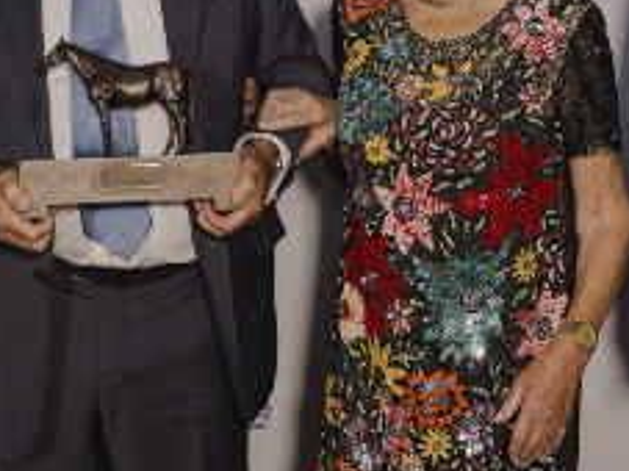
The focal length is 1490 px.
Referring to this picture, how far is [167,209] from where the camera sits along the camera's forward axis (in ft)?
7.68

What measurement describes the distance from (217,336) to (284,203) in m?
0.97

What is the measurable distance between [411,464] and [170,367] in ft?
1.35

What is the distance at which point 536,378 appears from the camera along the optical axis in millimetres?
2342

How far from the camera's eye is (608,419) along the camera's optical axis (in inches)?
131

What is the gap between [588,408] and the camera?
3.32 m

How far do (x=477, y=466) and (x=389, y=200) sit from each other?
44 centimetres

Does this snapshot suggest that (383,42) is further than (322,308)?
No

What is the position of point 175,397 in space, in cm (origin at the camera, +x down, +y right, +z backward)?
(25, -22, -237)

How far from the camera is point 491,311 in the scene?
2.37 meters

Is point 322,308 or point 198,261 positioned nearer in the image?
point 198,261

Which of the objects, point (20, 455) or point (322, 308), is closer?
point (20, 455)

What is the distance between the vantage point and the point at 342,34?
2551mm

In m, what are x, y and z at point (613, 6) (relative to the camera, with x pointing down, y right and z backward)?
(-0.50, 0.66, -3.23)

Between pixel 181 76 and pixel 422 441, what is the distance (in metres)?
0.69

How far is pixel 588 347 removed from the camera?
2360mm

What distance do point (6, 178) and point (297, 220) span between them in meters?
1.17

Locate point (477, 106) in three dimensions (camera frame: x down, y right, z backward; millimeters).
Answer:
(-204, 259, -2346)

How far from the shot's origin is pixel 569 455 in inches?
95.2

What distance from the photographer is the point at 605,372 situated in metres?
3.30

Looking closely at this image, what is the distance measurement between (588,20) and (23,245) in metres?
0.95
